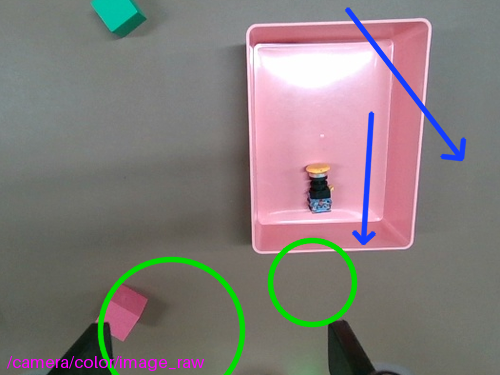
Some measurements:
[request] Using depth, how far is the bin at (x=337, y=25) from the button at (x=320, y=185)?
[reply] That's roughly 239 mm.
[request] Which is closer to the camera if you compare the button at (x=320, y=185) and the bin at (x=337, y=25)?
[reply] It looks like the bin is nearer.
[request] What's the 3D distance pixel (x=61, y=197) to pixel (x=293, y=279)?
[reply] Roughly 439 mm.
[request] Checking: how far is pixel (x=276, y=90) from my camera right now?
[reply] Pixel (x=276, y=90) sits about 589 mm away.
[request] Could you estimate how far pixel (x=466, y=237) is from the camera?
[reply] Somewhere near 653 mm.
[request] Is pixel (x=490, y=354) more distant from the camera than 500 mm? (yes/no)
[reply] Yes
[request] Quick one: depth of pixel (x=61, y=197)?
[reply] I'd estimate 633 mm.
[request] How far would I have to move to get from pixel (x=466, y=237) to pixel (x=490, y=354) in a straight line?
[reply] Estimated: 260 mm.
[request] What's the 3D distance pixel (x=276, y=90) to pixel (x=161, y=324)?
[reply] 478 mm or so.
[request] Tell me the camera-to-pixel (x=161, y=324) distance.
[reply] 697 mm, roughly.
